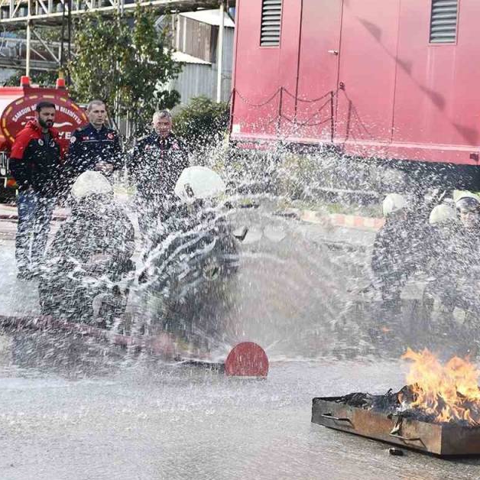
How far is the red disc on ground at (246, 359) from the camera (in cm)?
736.7
